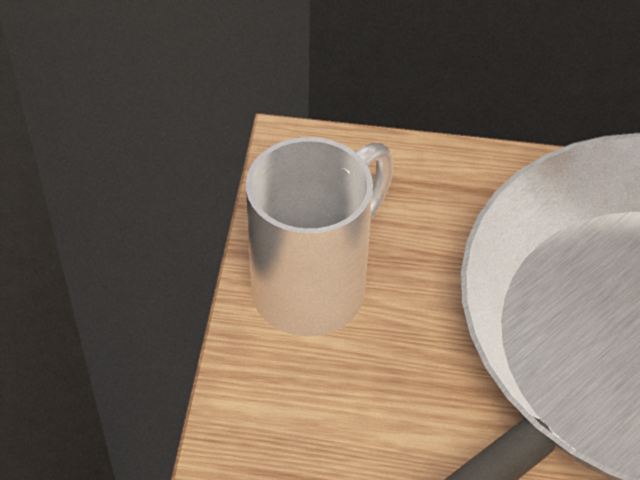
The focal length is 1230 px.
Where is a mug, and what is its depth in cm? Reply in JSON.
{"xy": [313, 261], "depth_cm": 64.0}
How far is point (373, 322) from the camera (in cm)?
70.1
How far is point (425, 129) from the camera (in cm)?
127.6
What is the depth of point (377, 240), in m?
0.738
